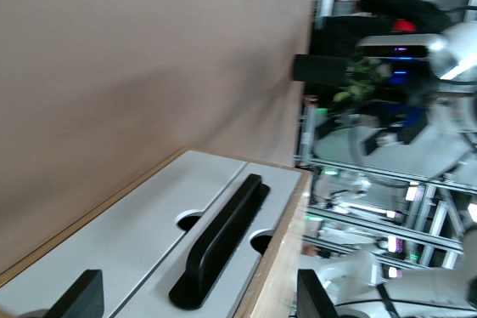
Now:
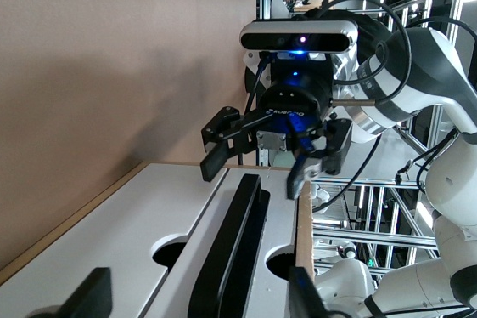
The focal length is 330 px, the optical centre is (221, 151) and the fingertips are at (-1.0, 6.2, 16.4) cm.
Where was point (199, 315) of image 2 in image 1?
[192, 263]
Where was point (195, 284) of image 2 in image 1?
[194, 245]
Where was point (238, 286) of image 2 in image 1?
[224, 250]
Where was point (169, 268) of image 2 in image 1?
[186, 232]
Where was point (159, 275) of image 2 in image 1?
[178, 235]
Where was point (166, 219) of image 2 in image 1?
[191, 198]
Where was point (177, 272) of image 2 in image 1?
[190, 236]
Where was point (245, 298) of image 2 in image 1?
[227, 259]
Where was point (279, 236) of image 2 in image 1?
[266, 222]
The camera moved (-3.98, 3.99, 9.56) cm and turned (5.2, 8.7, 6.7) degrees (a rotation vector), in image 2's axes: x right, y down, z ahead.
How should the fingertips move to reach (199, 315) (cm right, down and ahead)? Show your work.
Match in image 1: (192, 263)
Lens distortion: small
Corrected for the turn = (192, 263) rotated by (-5.2, -8.7, -6.7) degrees = (155, 306)
Shift in x = 155 - 199 = -44 px
Pixels from centre = 155 - 221 = -66 px
Depth = (focal length * move right - pixels from centre * move ahead) / shift = (330 * (-3.98) - (-66) * 9.56) / (-44) = (-1313.4 - (-630.96)) / (-44) = -682.44 / (-44) = 15.5 cm
Right of the camera = (x - centre x) * depth / focal length = (199 - 221) * 15.5 / 330 = -1.0 cm
Down from the camera = (y - centre y) * depth / focal length = (315 - 151) * 15.5 / 330 = 7.7 cm
Offset = (right, down, depth) - fingertips = (-1.0, 7.7, 15.5) - (-1.0, 6.2, 16.4) = (0.0, 1.5, -0.9) cm
Would closing now pinch that exact spot? maybe
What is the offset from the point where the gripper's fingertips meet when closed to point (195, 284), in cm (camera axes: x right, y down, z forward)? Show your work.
Match in image 1: (194, 245)
Lens distortion: small
Corrected for the turn = (194, 245) rotated by (-5.2, -8.7, -6.7) degrees = (155, 287)
Shift in x = 155 - 195 = -40 px
Pixels from centre = 155 - 221 = -66 px
Depth = (focal length * move right - pixels from centre * move ahead) / shift = (330 * (-3.98) - (-66) * 9.56) / (-40) = (-1313.4 - (-630.96)) / (-40) = -682.44 / (-40) = 17.1 cm
Right of the camera = (x - centre x) * depth / focal length = (195 - 221) * 17.1 / 330 = -1.3 cm
Down from the camera = (y - centre y) * depth / focal length = (284 - 151) * 17.1 / 330 = 6.9 cm
Offset = (right, down, depth) - fingertips = (-1.3, 6.9, 17.1) - (-1.0, 6.2, 16.4) = (-0.3, 0.7, 0.7) cm
Would closing now pinch that exact spot? maybe
